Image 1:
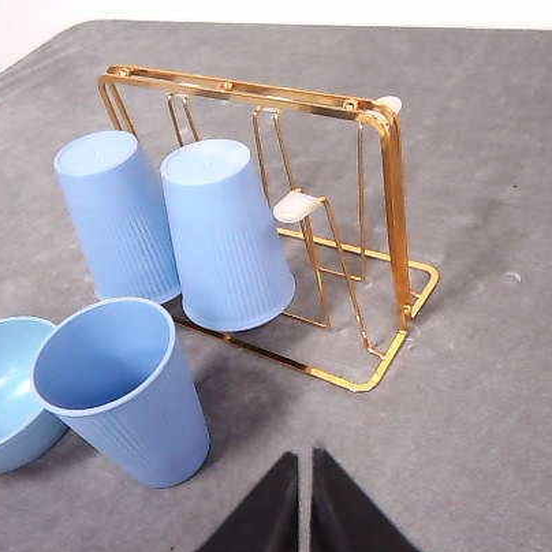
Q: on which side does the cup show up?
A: Left.
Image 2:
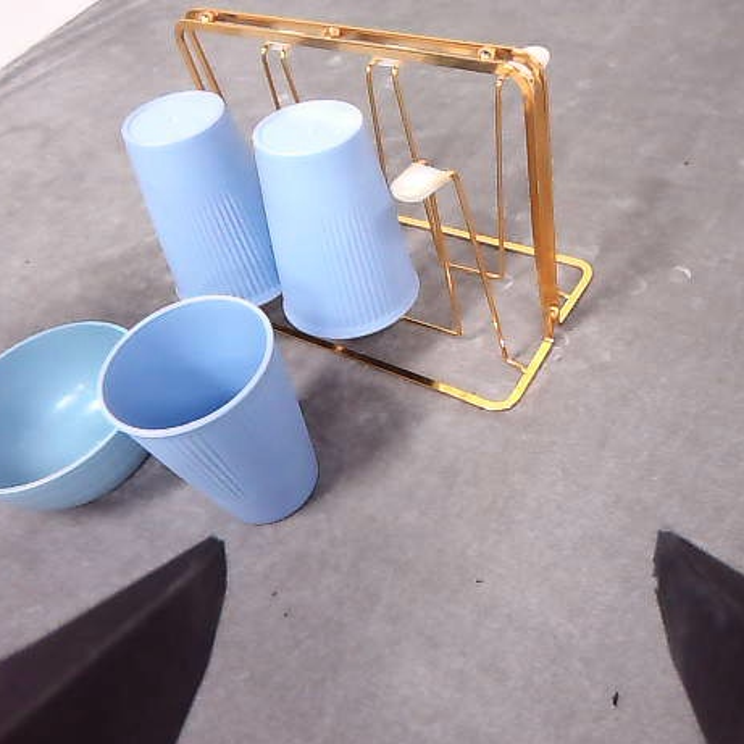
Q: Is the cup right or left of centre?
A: Left.
